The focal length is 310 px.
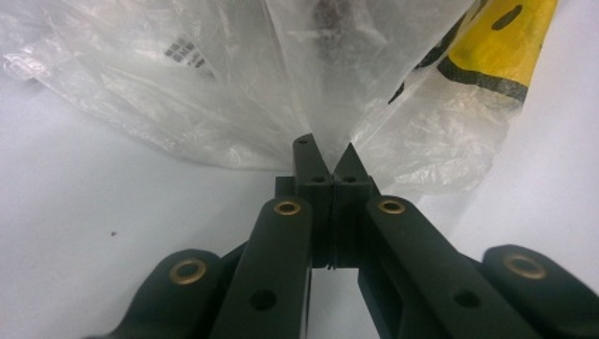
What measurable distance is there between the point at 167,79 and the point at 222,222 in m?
0.053

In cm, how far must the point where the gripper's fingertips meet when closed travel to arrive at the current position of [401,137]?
3.6

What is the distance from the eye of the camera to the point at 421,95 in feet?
0.427

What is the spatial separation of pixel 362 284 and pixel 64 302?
0.083m

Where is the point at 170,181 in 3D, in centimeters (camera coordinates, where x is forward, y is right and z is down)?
(10.4, -4.3, 0.4)

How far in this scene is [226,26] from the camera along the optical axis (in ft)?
0.372

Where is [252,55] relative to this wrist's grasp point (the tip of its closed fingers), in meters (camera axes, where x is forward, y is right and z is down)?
(0.002, -0.028, -0.049)

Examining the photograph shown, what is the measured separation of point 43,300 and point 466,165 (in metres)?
0.145

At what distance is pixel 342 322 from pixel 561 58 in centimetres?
18.9

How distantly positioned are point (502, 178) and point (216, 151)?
0.387 feet

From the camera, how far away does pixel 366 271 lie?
7.8 centimetres

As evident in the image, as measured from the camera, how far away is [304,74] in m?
0.107

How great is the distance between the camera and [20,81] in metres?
0.106

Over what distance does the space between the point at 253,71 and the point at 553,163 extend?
0.141 meters

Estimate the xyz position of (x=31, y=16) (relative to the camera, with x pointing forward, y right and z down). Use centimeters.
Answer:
(10.3, -9.0, -5.2)

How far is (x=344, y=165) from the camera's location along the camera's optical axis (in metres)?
0.089

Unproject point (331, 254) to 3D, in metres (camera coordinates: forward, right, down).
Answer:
(0.084, 0.009, 0.024)

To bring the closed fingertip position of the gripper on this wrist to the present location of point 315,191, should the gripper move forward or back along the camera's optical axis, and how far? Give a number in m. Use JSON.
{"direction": "back", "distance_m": 0.032}

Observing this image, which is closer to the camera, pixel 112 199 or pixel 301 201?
pixel 301 201

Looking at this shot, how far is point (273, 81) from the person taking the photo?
0.370 feet

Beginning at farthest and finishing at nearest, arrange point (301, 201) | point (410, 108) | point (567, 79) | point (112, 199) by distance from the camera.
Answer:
point (567, 79)
point (410, 108)
point (112, 199)
point (301, 201)

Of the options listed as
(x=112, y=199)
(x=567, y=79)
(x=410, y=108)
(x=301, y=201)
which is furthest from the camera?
(x=567, y=79)

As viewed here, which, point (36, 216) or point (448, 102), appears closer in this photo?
point (36, 216)

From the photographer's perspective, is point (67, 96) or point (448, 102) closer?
point (67, 96)

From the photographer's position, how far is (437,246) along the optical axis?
0.201 feet

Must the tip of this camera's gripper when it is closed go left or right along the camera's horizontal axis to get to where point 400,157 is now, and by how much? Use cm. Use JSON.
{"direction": "right", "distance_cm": 2.8}

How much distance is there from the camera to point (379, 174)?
0.112m
